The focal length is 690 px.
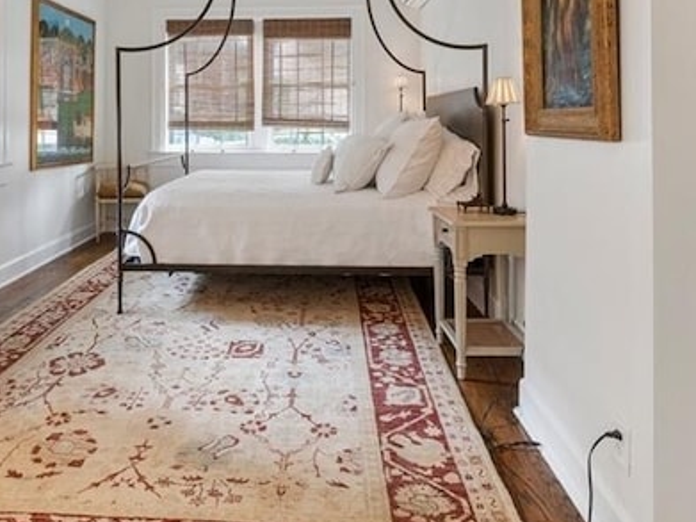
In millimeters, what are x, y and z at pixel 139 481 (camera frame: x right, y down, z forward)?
(-643, 678, 2112)

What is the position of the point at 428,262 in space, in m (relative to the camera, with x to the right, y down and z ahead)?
(0.44, 0.01, 3.95)

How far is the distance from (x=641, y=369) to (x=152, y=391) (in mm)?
1903

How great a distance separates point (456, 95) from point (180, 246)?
2085 mm

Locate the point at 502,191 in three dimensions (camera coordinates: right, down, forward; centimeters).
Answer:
(81, -37, 376)

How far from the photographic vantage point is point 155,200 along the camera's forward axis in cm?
410

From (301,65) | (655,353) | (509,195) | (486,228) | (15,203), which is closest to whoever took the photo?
(655,353)

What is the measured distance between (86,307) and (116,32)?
3829 millimetres

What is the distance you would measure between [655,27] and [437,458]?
1.45m

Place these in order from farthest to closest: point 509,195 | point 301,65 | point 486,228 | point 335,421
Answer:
point 301,65
point 509,195
point 486,228
point 335,421

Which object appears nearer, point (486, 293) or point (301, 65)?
point (486, 293)

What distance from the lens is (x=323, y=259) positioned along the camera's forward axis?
3.99 meters

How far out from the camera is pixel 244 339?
3.59 metres

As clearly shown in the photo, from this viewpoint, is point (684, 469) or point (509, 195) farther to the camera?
point (509, 195)

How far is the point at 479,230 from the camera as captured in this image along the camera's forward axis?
315 centimetres

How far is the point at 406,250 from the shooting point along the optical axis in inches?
156

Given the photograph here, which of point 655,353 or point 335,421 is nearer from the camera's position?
point 655,353

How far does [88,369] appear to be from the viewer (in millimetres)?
3053

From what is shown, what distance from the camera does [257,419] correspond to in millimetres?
2610

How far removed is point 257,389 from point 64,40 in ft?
13.7

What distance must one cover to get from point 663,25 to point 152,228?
122 inches

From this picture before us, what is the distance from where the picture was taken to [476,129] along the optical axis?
13.6 feet

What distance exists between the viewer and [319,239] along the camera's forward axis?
157 inches
